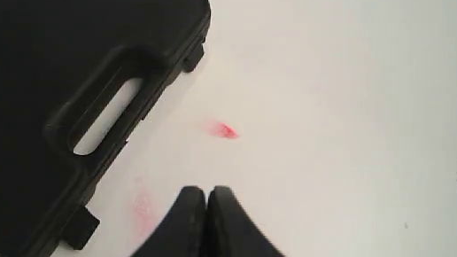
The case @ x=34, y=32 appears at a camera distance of 37.6 centimeters.
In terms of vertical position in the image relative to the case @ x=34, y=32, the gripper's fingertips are further down.
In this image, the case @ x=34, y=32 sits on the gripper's left.
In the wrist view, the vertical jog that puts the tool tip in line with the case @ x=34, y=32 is 1.2 centimeters up.
